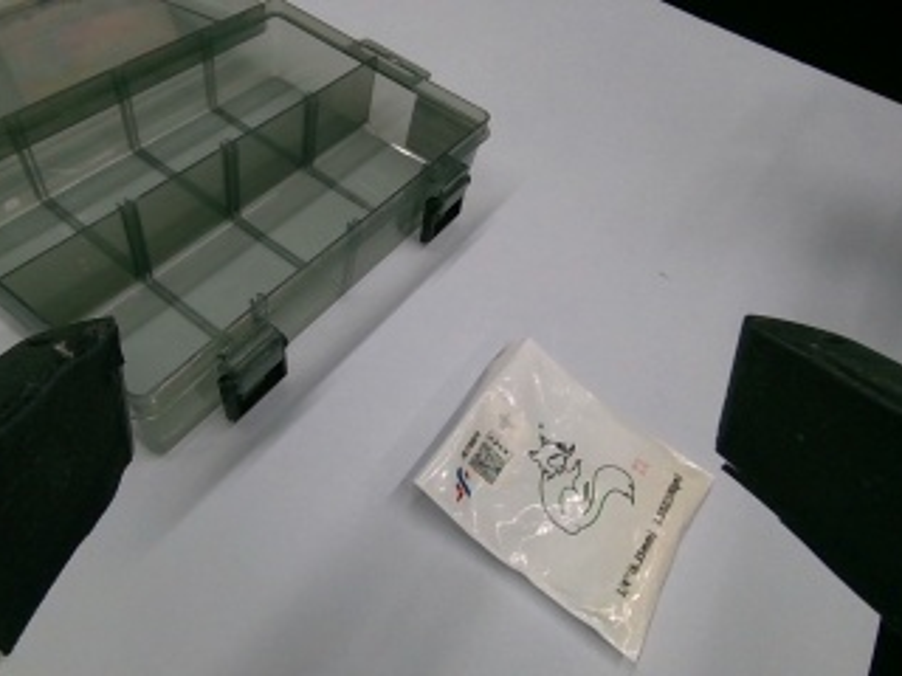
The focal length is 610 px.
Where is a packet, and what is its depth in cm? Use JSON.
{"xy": [562, 488], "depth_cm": 21.3}
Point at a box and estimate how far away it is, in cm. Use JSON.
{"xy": [170, 212], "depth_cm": 23.1}
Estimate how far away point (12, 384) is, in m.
0.069
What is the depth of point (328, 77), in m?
0.310
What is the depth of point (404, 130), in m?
0.303
